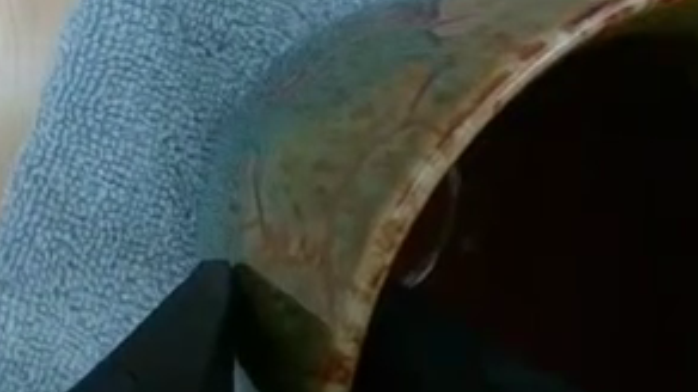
Estimate, in the real 3D scene, the distance from the point at (156,211) to the point at (402,338). Roughly is fine. Reply in plain English.
=> A straight line from the point at (156,211) to the point at (402,338) would be 4 inches long.
what is distance of the point at (156,211) to the camera
Roughly is fine. Reply in plain English.
=> From the lens, the point at (156,211) is about 7 inches away.
The point at (108,41) and the point at (696,161): distance? Roughly is fine. Reply in plain English.
=> The point at (696,161) lies at a distance from the point at (108,41) of about 5 inches.
